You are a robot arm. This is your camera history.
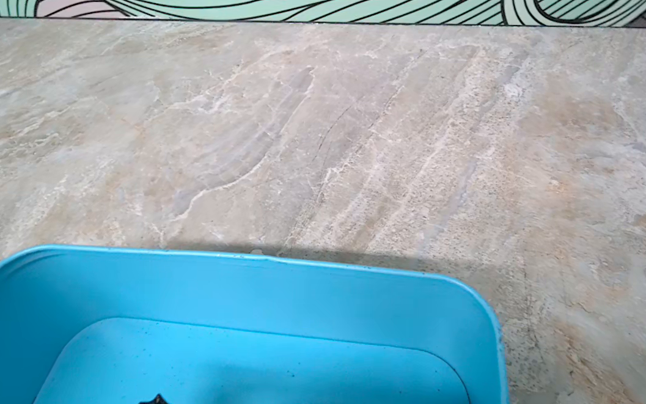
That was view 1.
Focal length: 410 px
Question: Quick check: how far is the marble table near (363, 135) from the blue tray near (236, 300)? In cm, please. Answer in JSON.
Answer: {"answer_cm": 15.5}

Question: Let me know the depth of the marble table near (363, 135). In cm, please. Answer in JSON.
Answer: {"answer_cm": 28.6}

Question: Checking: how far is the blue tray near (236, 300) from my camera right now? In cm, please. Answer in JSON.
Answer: {"answer_cm": 17.0}

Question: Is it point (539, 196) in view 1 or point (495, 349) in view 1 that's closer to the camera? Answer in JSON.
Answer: {"answer": "point (495, 349) in view 1"}

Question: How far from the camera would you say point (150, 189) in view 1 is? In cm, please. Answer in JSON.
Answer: {"answer_cm": 26.4}

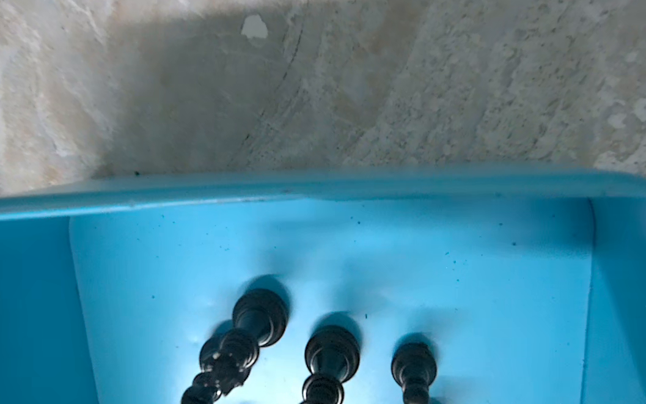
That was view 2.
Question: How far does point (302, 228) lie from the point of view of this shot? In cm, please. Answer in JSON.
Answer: {"answer_cm": 14.3}

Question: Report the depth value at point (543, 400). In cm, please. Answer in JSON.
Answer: {"answer_cm": 13.8}

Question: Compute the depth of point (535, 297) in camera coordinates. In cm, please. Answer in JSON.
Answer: {"answer_cm": 13.4}

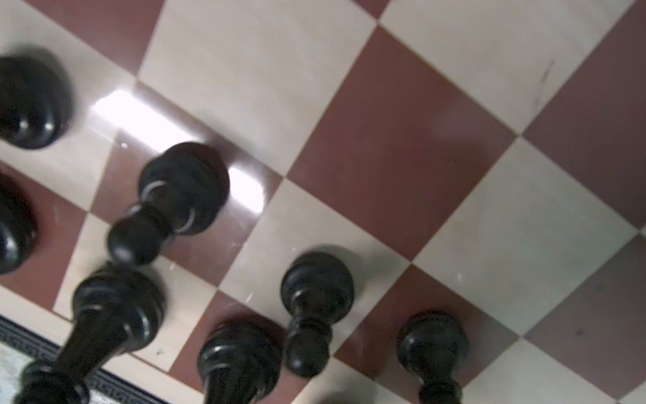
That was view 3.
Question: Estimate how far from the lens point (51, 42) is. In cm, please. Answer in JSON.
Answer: {"answer_cm": 7.6}

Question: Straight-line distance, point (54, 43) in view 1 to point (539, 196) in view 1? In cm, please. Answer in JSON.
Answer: {"answer_cm": 43.2}

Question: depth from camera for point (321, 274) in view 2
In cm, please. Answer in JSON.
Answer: {"answer_cm": 14.4}

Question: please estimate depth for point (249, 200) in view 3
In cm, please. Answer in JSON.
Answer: {"answer_cm": 8.4}

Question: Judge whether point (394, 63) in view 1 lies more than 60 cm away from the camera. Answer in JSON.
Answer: {"answer": false}

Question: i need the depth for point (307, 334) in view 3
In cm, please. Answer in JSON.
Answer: {"answer_cm": 7.1}

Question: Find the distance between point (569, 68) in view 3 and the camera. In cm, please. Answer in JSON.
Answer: {"answer_cm": 6.9}

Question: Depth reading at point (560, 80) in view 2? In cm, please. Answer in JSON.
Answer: {"answer_cm": 12.7}

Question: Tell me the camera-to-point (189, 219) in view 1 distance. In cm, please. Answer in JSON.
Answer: {"answer_cm": 24.5}

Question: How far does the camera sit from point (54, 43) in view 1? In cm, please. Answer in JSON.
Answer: {"answer_cm": 40.1}

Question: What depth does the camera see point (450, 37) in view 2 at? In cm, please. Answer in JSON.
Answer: {"answer_cm": 13.0}

